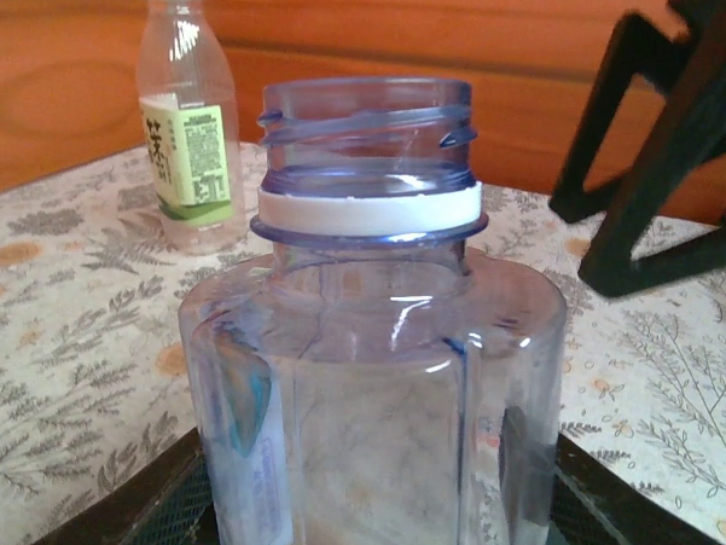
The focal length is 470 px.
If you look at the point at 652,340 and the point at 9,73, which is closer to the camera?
the point at 652,340

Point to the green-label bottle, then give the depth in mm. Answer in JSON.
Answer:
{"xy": [191, 135], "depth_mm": 332}

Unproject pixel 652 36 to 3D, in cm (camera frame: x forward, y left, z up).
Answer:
(16.6, -10.4, 8.4)

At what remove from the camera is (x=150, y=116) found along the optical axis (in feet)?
1.095

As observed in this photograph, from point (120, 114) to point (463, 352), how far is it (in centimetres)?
70.5

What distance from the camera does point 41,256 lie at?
0.371 meters

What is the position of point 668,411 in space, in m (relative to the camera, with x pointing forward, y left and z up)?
(0.262, -0.171, -0.078)

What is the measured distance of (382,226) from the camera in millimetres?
70

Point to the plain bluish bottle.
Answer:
[376, 341]

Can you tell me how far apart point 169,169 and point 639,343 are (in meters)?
0.351

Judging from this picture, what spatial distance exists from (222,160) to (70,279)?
142 millimetres

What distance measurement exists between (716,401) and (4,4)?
0.701m

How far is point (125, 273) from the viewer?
0.356m

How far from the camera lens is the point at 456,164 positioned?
0.243ft

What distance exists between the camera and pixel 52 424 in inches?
9.24

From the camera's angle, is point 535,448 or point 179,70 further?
point 179,70

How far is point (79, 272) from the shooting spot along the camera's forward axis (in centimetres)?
35.5

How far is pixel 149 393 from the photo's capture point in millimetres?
256

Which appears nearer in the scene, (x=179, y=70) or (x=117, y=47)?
(x=179, y=70)
